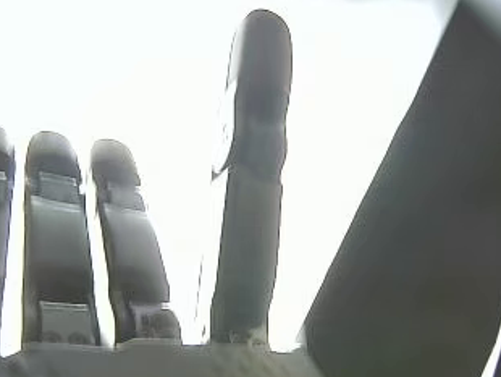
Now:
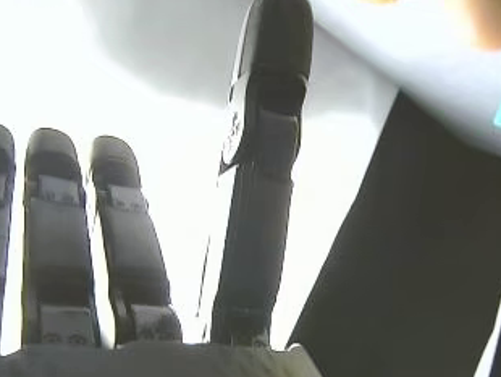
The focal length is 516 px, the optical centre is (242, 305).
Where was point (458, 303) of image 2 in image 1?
out of view
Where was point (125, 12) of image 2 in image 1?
out of view
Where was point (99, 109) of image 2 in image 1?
out of view
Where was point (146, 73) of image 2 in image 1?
out of view
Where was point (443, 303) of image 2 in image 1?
[493, 222]
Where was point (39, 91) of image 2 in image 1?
out of view
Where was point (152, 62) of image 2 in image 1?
out of view
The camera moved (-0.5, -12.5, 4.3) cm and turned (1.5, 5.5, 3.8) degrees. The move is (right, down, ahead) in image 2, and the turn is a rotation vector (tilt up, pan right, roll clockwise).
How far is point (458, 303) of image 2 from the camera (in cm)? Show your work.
Match in image 1: out of view, so can't triangulate
Depth by eye ≈ 76.9 cm
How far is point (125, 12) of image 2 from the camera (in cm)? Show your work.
Match in image 1: out of view, so can't triangulate
Depth by eye ≈ 40.3 cm
